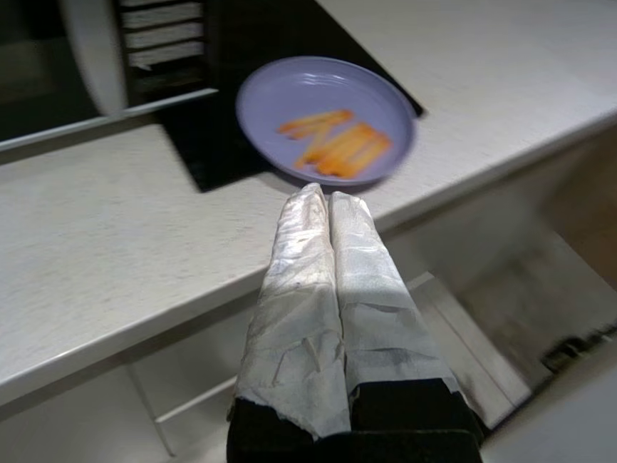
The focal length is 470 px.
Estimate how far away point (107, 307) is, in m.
0.389
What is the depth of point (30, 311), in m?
0.380
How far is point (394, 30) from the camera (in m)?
0.662
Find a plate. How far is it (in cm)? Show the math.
Pixel: (297, 88)
Edge pixels: (236, 98), (412, 142)
Apparent size = √((412 − 236)² + (142 − 98)²) = 181 px
Real size ≈ 19.7 cm
Distance from the camera = focal length × real size / apparent size = 470 × 19.7 / 181 = 51.2 cm
